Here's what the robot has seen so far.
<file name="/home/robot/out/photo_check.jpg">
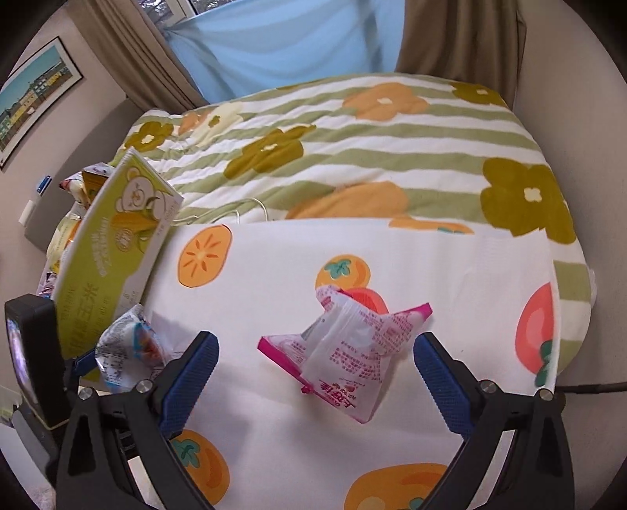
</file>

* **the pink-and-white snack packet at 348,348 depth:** 13.5cm
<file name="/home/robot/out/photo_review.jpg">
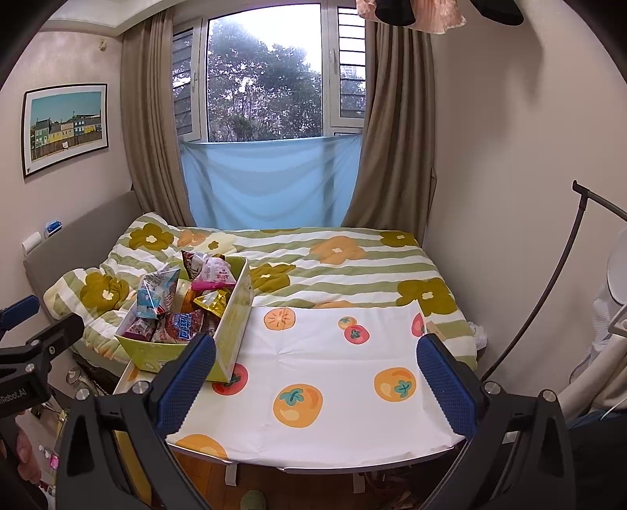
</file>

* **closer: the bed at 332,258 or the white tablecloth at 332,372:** the white tablecloth
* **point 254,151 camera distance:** 158.1cm
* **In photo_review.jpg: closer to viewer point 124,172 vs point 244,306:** point 244,306
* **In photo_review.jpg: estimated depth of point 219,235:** 148.0cm
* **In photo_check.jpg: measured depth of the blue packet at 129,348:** 16.0cm
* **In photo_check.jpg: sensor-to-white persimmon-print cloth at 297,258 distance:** 24.4cm
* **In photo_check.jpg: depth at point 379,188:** 50.7cm
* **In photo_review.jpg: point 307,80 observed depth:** 133.1cm
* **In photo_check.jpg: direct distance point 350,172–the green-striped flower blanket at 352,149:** 10.1cm
